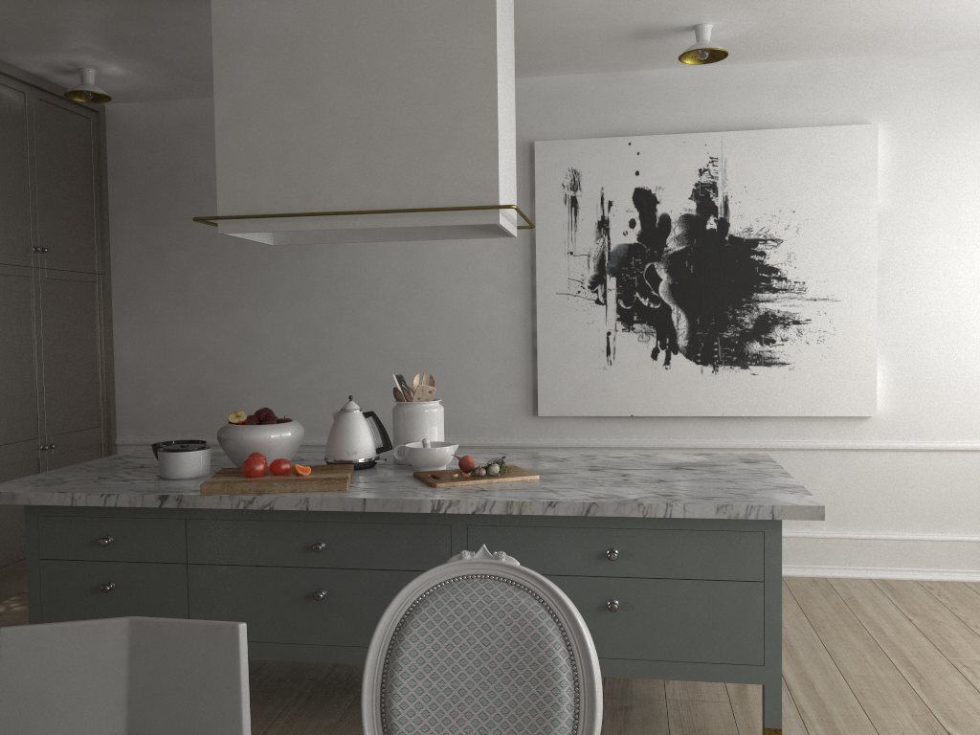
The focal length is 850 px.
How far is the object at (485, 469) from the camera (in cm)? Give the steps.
Endpoints: (453, 477), (509, 466)
Real size ≈ 16.9 cm
Size in pixels = √((509 - 453)² + (477 - 466)²) = 57 px
Distance from the camera = focal length × real size / size in pixels = 850 × 16.9 / 57 = 252.0 cm
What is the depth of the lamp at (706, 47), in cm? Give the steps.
Endpoints: (679, 56), (727, 56)
Real size ≈ 19.7 cm
Size in pixels = 727 - 679 = 48 px
Distance from the camera = focal length × real size / size in pixels = 850 × 19.7 / 48 = 348.9 cm
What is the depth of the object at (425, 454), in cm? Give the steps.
Endpoints: (394, 453), (457, 448)
Real size ≈ 20.4 cm
Size in pixels = √((457 - 394)² + (453 - 448)²) = 63 px
Distance from the camera = focal length × real size / size in pixels = 850 × 20.4 / 63 = 275.2 cm
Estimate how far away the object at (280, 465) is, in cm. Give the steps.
Endpoints: (241, 470), (310, 467)
Real size ≈ 20.1 cm
Size in pixels = √((310 - 241)² + (470 - 467)²) = 69 px
Distance from the camera = focal length × real size / size in pixels = 850 × 20.1 / 69 = 247.6 cm
